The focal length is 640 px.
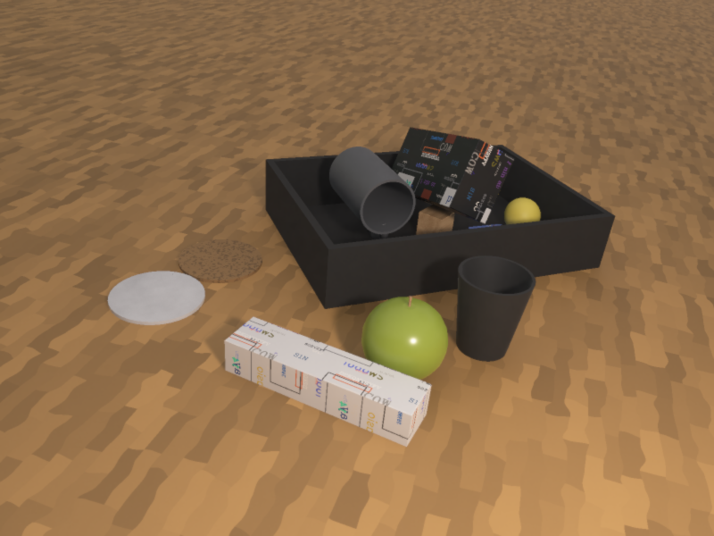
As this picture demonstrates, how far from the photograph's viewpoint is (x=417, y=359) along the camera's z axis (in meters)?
0.566

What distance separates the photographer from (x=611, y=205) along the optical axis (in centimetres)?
102.2

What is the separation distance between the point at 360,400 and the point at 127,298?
0.979 feet

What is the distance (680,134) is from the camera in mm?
1396

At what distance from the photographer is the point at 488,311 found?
0.605 m

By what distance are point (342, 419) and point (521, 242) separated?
13.20 inches

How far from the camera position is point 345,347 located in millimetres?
646

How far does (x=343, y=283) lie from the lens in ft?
2.276

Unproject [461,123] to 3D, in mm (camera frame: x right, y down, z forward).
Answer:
(219, -301, 1336)

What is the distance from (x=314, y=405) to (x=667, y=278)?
1.712 ft

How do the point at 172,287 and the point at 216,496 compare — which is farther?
the point at 172,287

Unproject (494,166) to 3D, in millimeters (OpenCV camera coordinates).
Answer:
(166, -122, 770)

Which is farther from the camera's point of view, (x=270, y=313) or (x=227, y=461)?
(x=270, y=313)

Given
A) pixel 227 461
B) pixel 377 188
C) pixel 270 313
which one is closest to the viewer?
pixel 227 461

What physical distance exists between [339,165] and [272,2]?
197.7 centimetres

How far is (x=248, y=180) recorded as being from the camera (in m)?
0.992

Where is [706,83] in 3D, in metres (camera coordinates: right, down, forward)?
(1.024, -0.540, 1.871)

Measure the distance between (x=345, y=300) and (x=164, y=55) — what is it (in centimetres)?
119.7

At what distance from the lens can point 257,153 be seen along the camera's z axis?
1.094 meters

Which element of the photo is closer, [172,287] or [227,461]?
[227,461]

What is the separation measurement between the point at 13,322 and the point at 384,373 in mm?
376

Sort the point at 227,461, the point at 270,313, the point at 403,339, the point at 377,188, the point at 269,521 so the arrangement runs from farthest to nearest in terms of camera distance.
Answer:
the point at 377,188, the point at 270,313, the point at 403,339, the point at 227,461, the point at 269,521

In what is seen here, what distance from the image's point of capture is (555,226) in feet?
2.523
